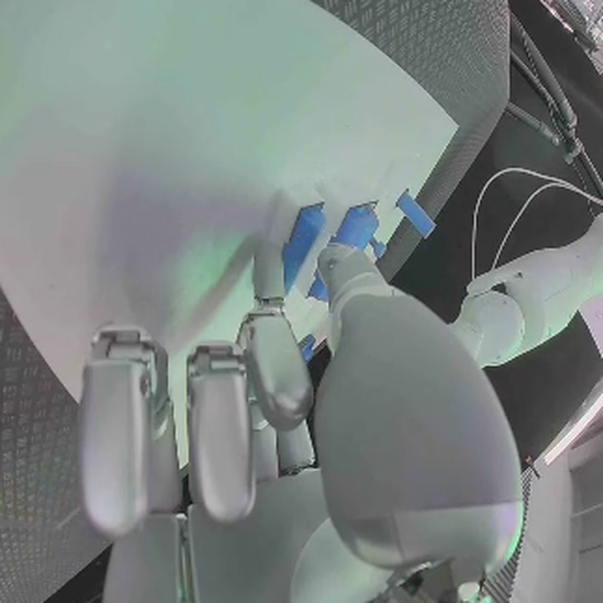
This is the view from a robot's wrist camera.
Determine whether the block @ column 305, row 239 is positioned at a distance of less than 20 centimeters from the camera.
yes

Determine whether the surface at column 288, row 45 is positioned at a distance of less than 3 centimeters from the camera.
no

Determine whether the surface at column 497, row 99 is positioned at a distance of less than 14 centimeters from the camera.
no

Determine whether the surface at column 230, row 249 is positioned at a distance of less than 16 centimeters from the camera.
yes

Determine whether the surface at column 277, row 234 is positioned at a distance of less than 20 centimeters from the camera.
yes

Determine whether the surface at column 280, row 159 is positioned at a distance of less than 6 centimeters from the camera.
no

